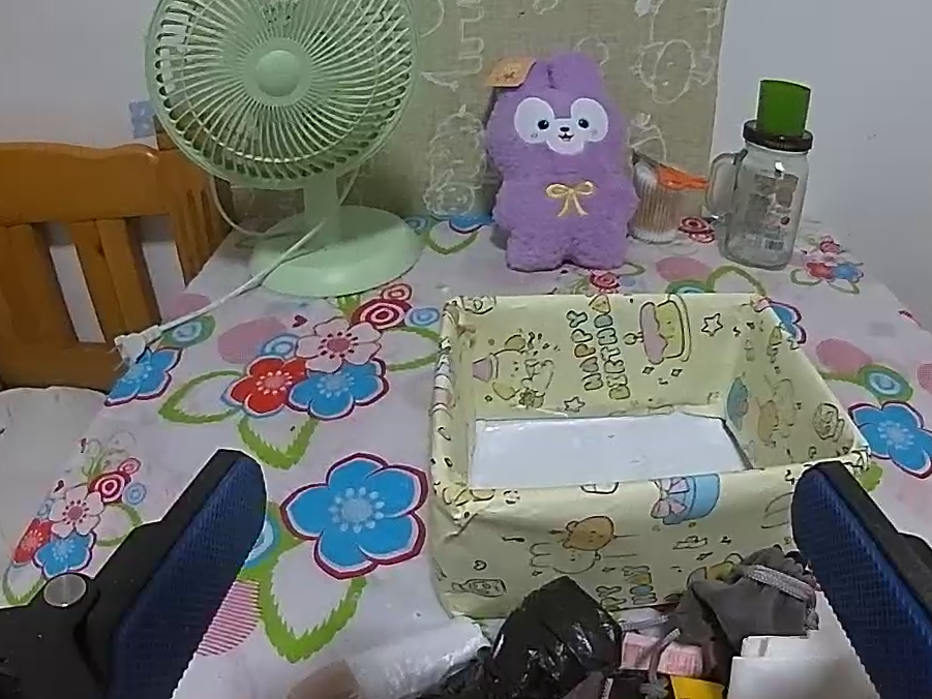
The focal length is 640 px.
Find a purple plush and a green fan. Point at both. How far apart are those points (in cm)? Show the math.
Purple plush: at (565, 178), depth ≈ 58.7 cm
Green fan: at (286, 90), depth ≈ 42.5 cm
Difference across the image ≈ 21.5 cm
Depth difference = 58.7 - 42.5 = 16.2 cm
Distance = √(difference across the image² + depth difference²) = √(21.5² + 16.2²) = 26.9 cm
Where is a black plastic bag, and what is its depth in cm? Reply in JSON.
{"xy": [508, 679], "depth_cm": 21.4}
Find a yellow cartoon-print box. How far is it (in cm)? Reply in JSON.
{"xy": [627, 514], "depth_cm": 23.5}
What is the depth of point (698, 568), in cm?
26.6
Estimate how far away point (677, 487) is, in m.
0.24
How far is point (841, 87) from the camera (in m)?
0.68
